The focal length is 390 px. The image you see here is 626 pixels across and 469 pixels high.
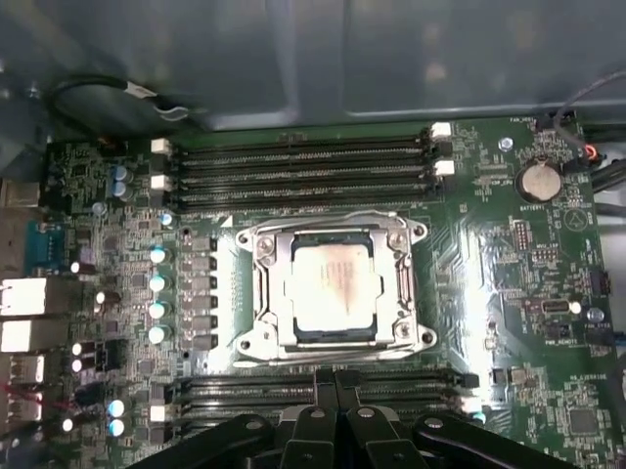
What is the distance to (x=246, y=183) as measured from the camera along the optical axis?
21.3 cm

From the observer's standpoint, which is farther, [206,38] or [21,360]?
[21,360]

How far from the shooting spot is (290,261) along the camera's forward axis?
20.2 centimetres

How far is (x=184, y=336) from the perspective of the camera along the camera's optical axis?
8.08 inches

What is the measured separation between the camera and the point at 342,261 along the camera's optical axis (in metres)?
0.20

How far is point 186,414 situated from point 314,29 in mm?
186

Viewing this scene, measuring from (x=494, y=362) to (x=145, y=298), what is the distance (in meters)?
0.19

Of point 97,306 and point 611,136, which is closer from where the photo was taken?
point 97,306

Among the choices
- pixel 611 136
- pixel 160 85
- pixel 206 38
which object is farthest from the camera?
pixel 611 136

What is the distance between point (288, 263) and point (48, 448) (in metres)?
0.16

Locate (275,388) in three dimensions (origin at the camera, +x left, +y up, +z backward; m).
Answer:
(0.018, -0.077, -0.198)

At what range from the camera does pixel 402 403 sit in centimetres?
19.4

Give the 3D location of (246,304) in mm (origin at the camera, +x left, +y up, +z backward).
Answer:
(34, -35, -206)

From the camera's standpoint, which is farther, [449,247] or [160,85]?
[449,247]

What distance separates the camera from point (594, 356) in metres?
0.20

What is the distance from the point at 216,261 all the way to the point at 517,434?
0.18 meters

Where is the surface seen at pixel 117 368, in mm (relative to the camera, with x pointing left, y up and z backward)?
(102, -69, -204)

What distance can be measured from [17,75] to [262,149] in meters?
0.11

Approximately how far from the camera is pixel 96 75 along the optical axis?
16.7 cm

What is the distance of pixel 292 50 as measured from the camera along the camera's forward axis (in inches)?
6.18

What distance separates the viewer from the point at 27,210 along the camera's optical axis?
0.20 metres

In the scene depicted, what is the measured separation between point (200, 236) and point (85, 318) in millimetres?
76

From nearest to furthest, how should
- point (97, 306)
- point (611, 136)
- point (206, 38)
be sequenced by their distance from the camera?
point (206, 38)
point (97, 306)
point (611, 136)
